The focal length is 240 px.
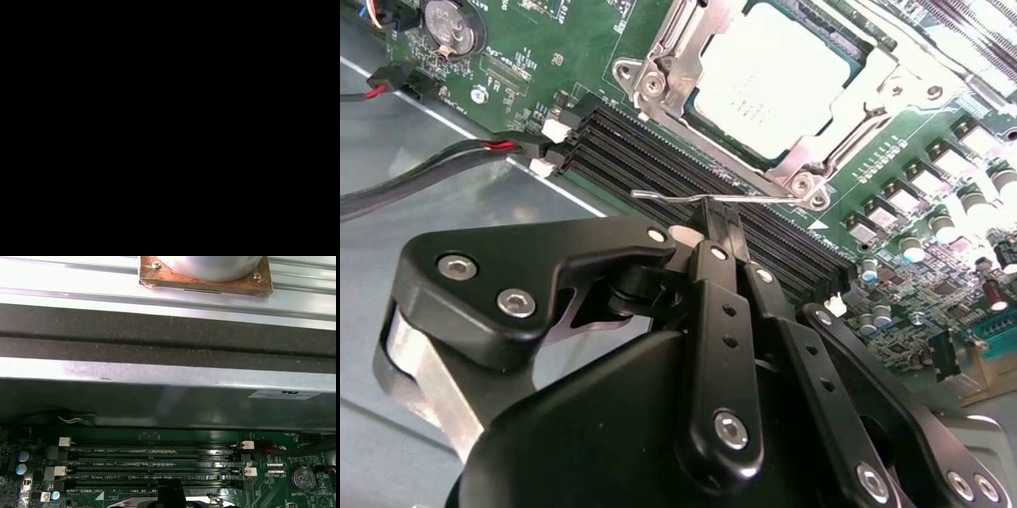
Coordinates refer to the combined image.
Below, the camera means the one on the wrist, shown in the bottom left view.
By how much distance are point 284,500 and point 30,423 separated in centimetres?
21.5

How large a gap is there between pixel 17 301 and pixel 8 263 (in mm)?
49

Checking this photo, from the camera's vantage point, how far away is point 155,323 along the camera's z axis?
61mm

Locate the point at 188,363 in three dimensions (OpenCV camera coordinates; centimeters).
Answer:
(0.5, -0.5, 6.1)

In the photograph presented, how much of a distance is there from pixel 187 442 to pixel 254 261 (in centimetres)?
21.4

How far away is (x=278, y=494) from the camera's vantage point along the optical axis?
201 mm

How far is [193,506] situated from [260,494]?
4.66 inches

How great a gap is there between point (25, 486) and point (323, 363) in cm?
20.1

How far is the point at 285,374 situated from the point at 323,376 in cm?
1.2

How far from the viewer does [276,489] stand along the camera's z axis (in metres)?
0.202

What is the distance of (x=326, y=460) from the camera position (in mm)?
220

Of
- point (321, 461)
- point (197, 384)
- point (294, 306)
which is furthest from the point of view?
point (294, 306)

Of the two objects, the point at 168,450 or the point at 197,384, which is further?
the point at 168,450

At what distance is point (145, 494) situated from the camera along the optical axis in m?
0.184

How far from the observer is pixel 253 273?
28.8cm

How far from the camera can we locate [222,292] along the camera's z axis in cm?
28.5

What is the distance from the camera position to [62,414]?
0.530ft

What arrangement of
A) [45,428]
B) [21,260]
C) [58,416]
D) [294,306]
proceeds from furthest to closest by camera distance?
[294,306], [21,260], [45,428], [58,416]

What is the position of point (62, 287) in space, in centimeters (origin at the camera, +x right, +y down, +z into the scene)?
(-11.4, -10.1, 25.6)

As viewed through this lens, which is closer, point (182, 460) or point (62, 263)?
point (182, 460)

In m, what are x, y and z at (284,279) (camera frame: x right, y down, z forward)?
(0.147, -0.129, 0.308)

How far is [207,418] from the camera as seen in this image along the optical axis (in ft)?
0.553

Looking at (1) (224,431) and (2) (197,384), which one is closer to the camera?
(2) (197,384)
